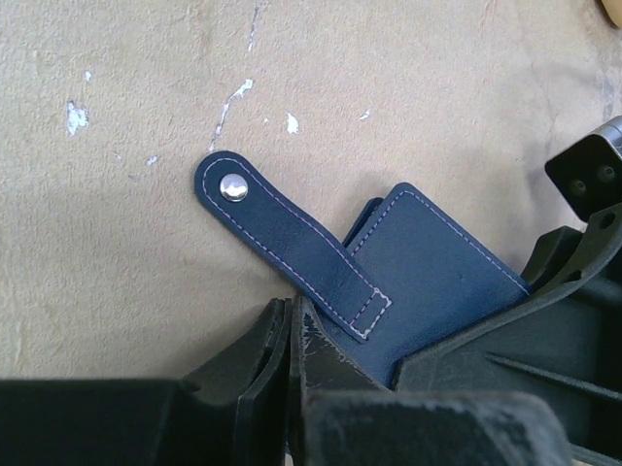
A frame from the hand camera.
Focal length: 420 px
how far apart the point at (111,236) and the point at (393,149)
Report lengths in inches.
4.7 in
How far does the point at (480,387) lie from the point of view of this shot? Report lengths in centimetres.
14.9 cm
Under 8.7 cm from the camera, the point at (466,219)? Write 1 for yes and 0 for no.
0
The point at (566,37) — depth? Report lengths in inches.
10.7 in
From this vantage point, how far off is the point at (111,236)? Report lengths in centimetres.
12.2 cm
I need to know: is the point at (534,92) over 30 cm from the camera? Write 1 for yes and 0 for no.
0
